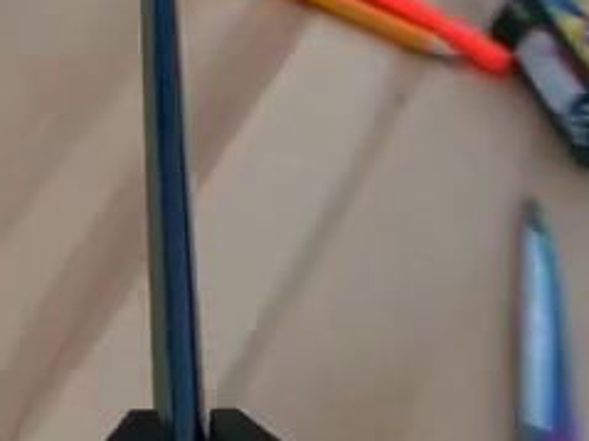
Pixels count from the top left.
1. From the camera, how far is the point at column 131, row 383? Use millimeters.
About 238 mm from the camera.
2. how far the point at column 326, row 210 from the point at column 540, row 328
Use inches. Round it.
Somewhere around 3 in.
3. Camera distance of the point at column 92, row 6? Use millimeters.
321 mm.
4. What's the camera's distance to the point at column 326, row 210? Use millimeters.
Its depth is about 285 mm.
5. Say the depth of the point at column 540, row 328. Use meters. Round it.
I'd say 0.27 m.
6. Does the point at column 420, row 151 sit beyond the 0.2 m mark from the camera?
yes
